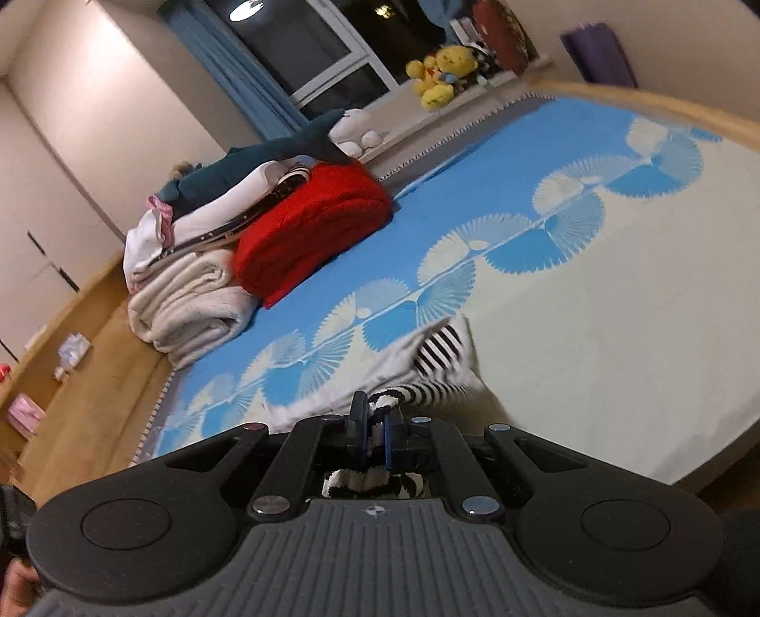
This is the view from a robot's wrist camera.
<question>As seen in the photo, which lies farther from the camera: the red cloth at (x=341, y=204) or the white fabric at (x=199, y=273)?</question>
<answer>The white fabric is the farther one.</answer>
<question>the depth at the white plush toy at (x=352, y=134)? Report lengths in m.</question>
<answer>Maybe 1.430 m.</answer>
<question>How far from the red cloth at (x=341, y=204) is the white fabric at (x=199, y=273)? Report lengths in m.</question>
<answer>My estimate is 0.613 m.</answer>
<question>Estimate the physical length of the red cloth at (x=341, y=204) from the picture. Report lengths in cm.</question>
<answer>Around 57.4 cm long.</answer>
